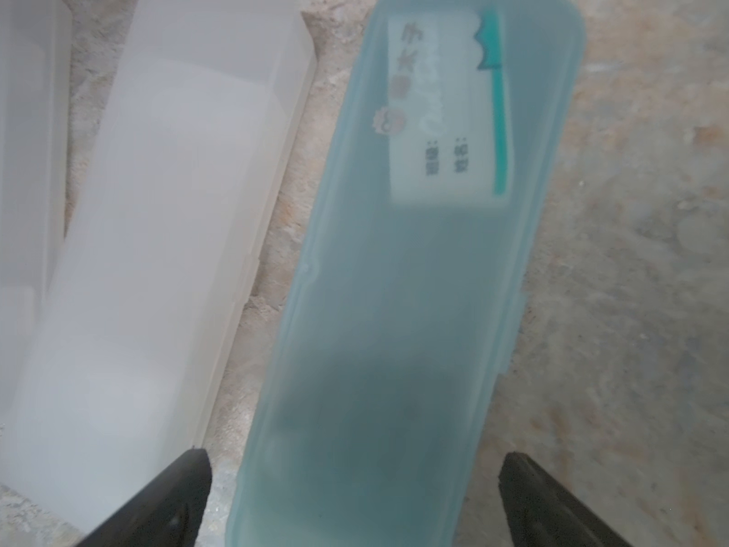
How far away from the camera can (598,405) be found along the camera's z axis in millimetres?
108

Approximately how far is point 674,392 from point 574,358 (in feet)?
0.105

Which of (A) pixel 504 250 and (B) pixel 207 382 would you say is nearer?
(A) pixel 504 250

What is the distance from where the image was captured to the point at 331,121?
0.460ft

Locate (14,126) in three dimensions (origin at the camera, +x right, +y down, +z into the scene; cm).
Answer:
(-18.0, -7.0, 15.5)

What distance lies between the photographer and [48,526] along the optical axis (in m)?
0.140

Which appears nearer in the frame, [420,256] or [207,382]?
[420,256]

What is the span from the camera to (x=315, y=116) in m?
0.142

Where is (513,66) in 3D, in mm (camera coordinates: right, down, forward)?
(53, -68, 114)

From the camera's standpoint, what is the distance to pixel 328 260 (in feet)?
0.383

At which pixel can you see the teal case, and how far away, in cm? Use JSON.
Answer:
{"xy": [379, 308], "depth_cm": 11.1}

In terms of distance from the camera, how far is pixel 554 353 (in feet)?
0.370

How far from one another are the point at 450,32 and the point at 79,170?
19.0 cm

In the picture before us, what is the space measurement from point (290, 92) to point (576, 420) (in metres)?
0.162

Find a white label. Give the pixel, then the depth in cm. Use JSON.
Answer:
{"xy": [445, 108], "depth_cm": 11.4}

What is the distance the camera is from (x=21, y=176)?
0.504ft

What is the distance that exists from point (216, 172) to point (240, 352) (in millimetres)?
72

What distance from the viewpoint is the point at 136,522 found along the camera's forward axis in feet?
0.197
